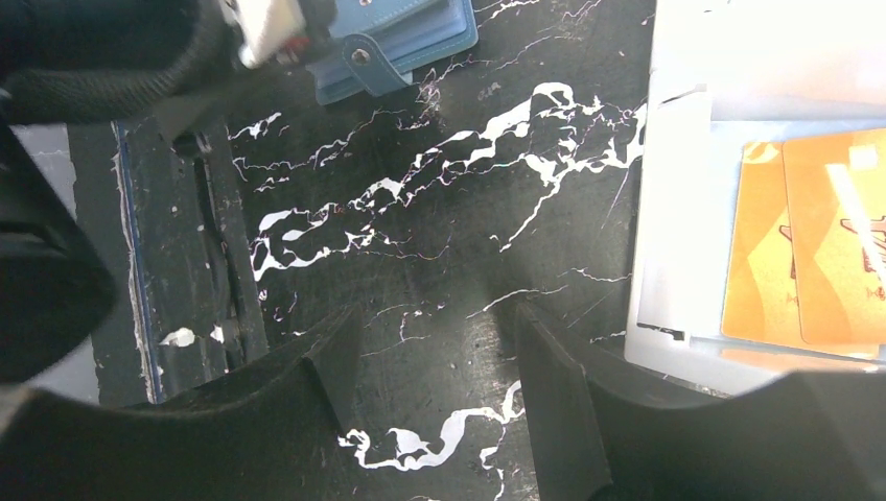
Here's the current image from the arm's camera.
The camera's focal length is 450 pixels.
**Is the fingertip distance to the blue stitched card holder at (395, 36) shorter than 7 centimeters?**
No

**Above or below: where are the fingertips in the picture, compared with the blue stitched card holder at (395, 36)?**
Below

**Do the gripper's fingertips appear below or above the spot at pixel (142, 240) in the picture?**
Below

